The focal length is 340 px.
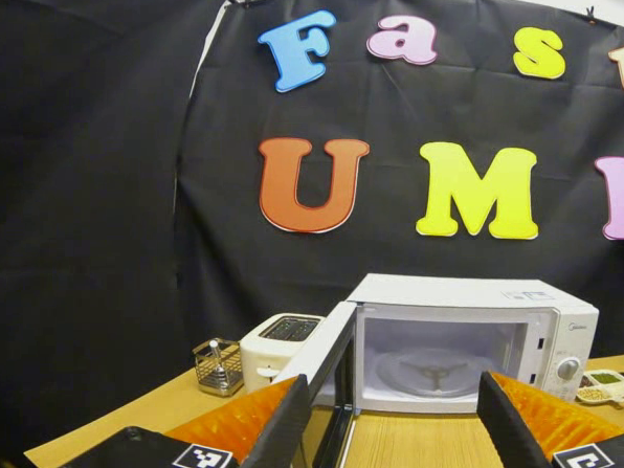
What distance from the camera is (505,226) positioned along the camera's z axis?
76.2cm

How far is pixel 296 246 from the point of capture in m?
0.902

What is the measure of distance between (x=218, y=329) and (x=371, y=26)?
3.802ft

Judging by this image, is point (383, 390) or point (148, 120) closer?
point (383, 390)

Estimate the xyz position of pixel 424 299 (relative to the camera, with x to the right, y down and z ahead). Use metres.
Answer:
(0.170, 0.117, 0.484)

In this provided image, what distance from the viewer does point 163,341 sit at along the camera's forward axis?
2.959 ft

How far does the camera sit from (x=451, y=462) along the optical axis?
328mm

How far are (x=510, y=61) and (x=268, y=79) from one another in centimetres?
74.9

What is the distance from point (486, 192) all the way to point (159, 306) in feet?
3.258

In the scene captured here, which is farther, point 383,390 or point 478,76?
point 478,76

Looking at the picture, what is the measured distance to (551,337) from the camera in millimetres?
370

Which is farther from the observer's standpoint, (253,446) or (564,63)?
(564,63)

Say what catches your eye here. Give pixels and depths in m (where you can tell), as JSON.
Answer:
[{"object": "small wire basket", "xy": [218, 366]}, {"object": "white microwave", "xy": [471, 294]}, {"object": "white toaster", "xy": [277, 344], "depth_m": 0.486}, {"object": "glass turntable", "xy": [431, 371]}]

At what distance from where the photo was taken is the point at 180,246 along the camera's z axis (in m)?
0.966

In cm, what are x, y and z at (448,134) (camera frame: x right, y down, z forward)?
(36.0, -31.5, 82.1)

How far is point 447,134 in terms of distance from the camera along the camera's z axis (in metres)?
0.822

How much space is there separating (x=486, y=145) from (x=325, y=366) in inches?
31.58

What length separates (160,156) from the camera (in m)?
0.898
